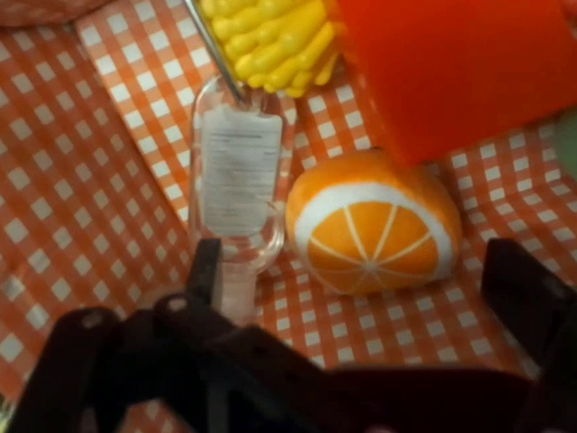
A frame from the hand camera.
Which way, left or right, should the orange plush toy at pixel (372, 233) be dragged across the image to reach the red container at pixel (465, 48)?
Right.
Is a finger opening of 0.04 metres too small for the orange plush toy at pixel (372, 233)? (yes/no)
Yes.
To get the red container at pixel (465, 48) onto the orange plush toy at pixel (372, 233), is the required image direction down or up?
Down.
